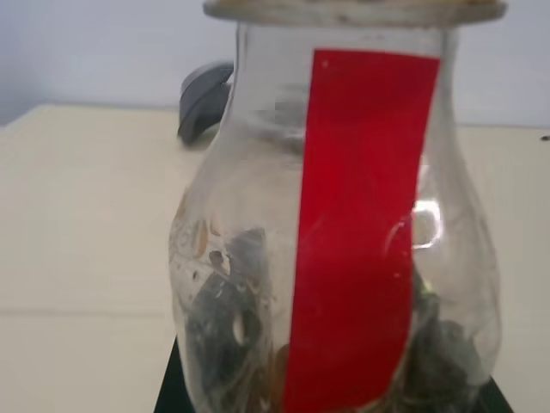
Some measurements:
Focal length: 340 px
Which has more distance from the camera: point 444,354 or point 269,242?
point 269,242
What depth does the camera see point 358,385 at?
6.9 cm
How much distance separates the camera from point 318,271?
10.1 cm
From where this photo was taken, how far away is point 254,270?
15.0 cm
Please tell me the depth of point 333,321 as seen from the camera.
8.3 cm
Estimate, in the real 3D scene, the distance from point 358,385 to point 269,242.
10.2 cm
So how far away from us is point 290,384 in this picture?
6.8 cm
